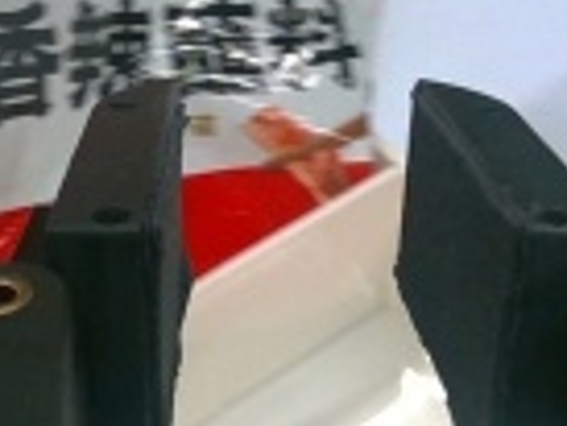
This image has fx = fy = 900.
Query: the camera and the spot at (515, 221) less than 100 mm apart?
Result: Yes
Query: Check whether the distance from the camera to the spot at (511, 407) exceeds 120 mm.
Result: No
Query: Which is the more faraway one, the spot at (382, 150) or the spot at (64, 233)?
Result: The spot at (382, 150)
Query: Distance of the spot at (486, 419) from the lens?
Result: 88 mm
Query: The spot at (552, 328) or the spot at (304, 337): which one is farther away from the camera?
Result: The spot at (304, 337)
